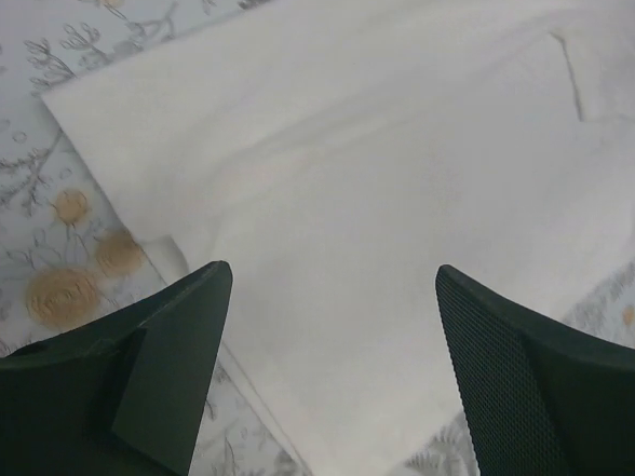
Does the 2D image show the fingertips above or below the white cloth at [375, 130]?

below

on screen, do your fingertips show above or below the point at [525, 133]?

below

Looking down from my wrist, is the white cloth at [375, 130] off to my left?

no

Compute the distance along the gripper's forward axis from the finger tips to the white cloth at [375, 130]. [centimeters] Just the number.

17.6

